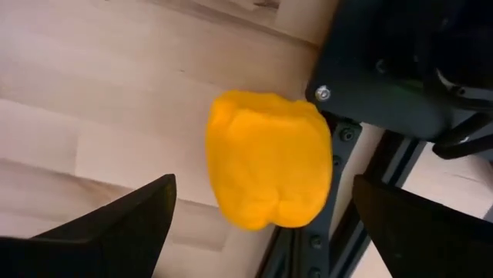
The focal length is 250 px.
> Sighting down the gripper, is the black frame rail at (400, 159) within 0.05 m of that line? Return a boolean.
False
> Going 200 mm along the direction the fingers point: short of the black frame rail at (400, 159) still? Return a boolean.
False
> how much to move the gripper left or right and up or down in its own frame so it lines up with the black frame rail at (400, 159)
0.105 m right / 0.021 m down
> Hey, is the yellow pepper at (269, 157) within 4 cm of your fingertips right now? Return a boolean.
True
